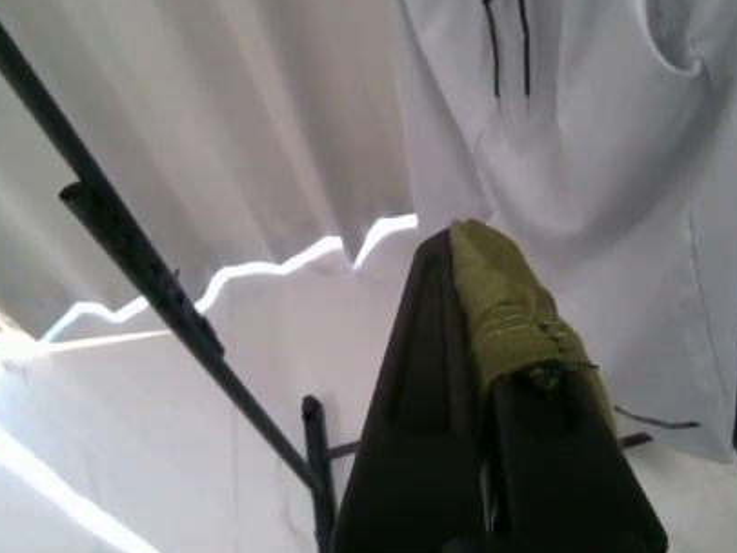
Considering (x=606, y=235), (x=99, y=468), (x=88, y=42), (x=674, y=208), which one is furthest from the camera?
(x=99, y=468)

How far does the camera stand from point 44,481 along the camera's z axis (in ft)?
4.06

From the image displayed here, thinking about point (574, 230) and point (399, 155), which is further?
point (399, 155)

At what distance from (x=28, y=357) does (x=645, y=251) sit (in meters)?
1.46

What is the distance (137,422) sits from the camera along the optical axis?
50.42 inches

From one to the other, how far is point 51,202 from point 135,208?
0.16 meters

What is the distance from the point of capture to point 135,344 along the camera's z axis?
1.42 meters

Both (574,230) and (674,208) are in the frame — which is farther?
(574,230)

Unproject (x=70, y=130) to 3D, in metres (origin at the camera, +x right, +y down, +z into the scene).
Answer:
(-0.254, -0.126, 0.519)

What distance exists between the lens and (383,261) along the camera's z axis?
1.42 m

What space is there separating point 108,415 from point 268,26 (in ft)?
2.86

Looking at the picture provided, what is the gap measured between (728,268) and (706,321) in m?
0.07

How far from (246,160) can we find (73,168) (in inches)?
29.76

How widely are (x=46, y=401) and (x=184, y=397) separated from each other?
1.119ft

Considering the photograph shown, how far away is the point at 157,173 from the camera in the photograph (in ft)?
4.16

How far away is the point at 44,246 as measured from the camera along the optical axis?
4.414ft

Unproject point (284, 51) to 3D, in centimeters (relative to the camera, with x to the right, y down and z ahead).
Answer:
(-15.5, -42.1, 111.0)

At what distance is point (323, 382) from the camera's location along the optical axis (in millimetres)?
1238

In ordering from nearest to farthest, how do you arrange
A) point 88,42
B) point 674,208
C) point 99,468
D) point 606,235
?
1. point 674,208
2. point 606,235
3. point 88,42
4. point 99,468

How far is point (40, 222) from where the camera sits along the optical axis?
1.30 meters

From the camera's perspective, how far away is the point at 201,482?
115.3 centimetres

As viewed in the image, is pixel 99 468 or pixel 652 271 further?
pixel 99 468

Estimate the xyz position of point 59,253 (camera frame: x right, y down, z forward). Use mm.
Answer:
(-688, -51, 1363)
